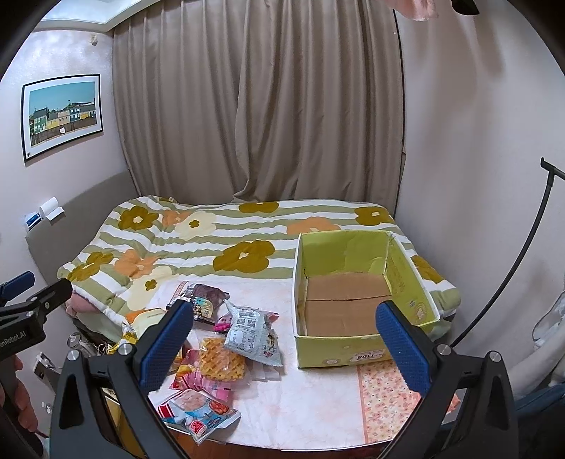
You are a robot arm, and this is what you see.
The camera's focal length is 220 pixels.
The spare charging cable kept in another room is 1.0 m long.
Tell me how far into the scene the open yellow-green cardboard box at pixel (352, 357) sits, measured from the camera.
0.328 m
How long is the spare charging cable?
1.0 m
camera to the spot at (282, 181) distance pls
1.610 m
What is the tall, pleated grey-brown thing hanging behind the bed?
A curtain.
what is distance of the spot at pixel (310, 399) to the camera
0.313 m
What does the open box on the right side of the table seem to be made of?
It seems to be made of cardboard.
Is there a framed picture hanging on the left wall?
Yes, there is.
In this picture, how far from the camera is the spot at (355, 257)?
0.581 m
